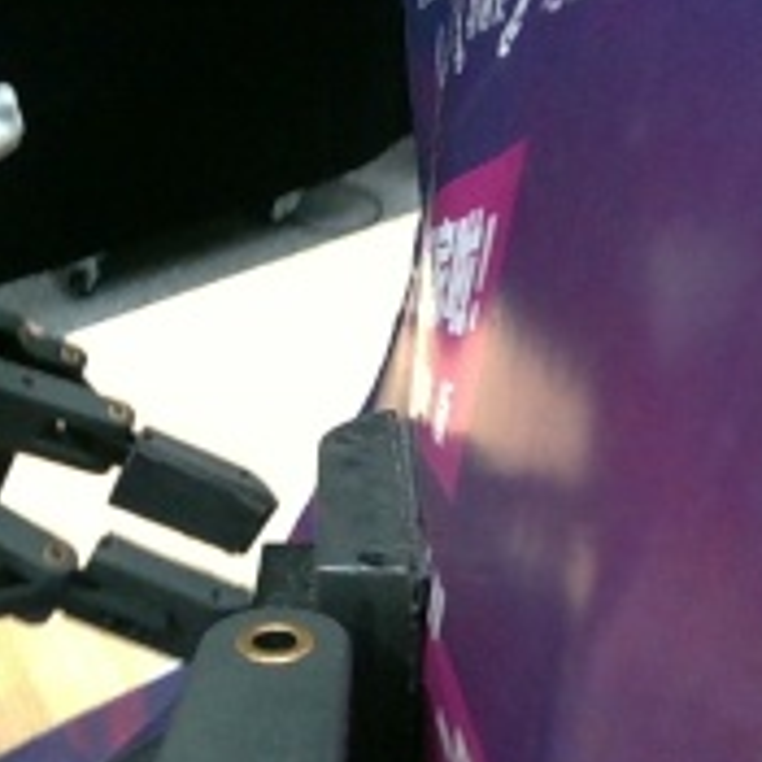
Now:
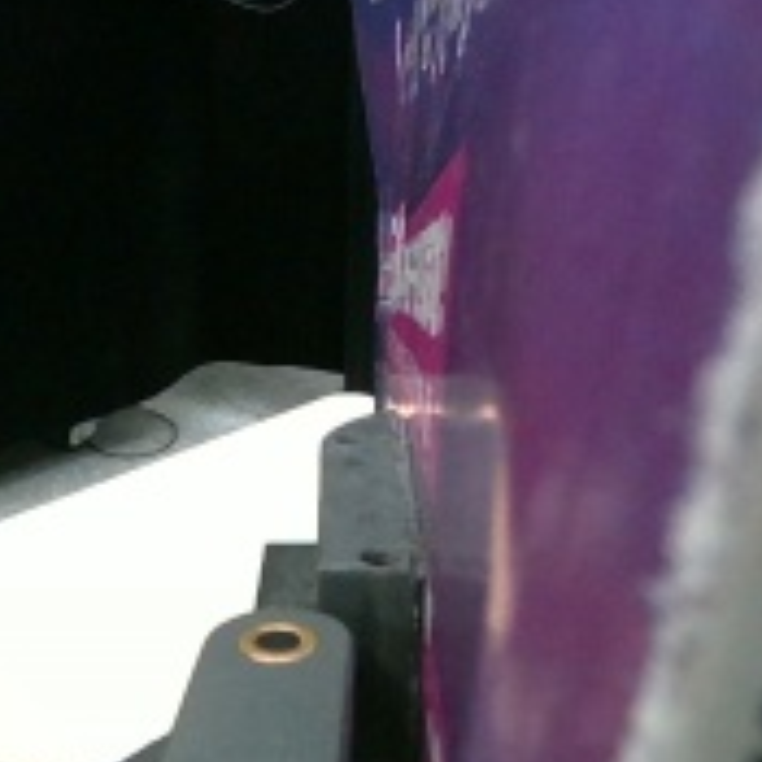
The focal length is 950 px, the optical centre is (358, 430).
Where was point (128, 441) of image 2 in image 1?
[332, 216]
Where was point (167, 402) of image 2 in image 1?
[372, 178]
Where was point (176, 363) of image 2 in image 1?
[382, 134]
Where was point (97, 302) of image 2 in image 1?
[304, 61]
